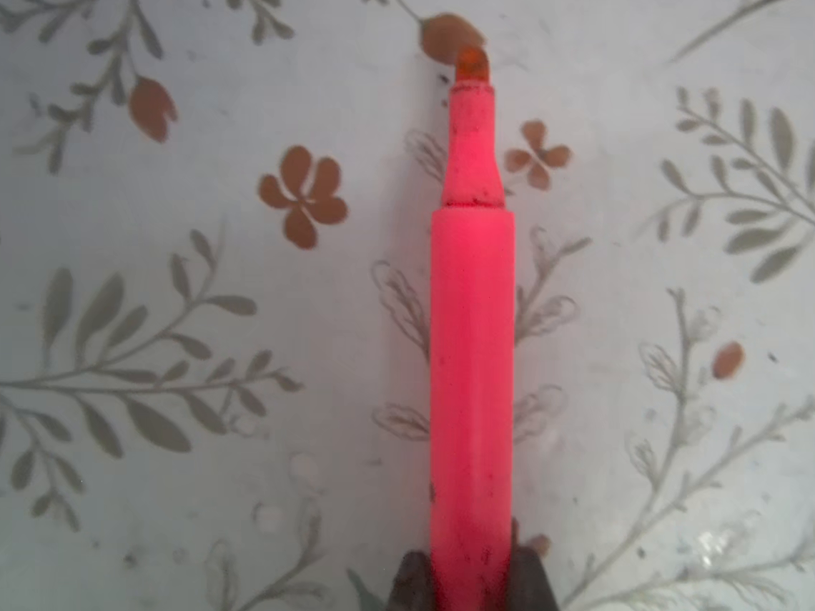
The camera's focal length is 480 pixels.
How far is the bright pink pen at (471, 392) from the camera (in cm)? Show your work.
Physical span: about 1.4 cm
Opposite edges: (431, 392), (512, 392)
Span in the image = 512 - 431 = 81 px
Distance = focal length * physical span / span in the image = 480 * 1.4 / 81 = 8.3 cm
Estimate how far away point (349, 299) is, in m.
0.094
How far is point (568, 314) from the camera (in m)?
0.097
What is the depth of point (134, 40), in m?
0.088
